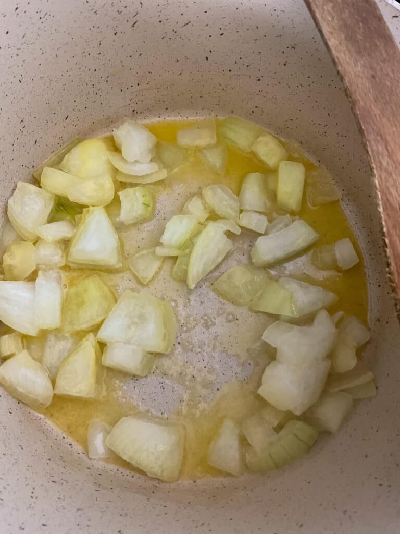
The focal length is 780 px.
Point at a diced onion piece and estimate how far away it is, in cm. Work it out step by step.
Pixel: (149, 445)
Opposite edges: (113, 427), (182, 461)
Span in the image = sqrt((182 - 113)^2 + (461 - 427)^2) = 77 px
Physical span ≈ 3.1 cm
Depth = focal length * physical span / span in the image = 780 * 3.1 / 77 = 31.4 cm
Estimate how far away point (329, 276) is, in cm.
34.5
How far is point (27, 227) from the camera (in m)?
0.337
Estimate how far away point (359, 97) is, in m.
0.284
